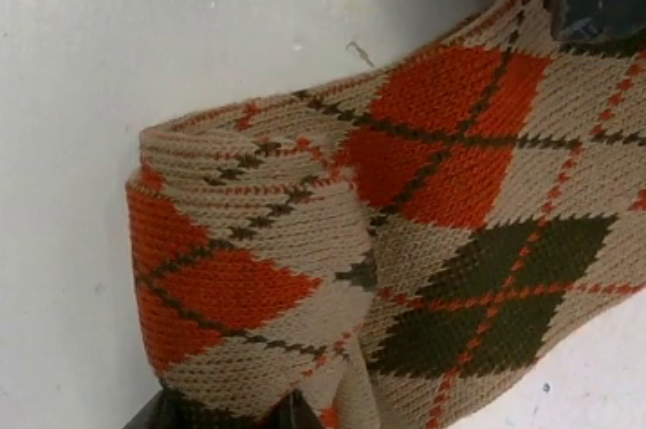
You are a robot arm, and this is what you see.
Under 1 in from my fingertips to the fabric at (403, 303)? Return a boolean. false
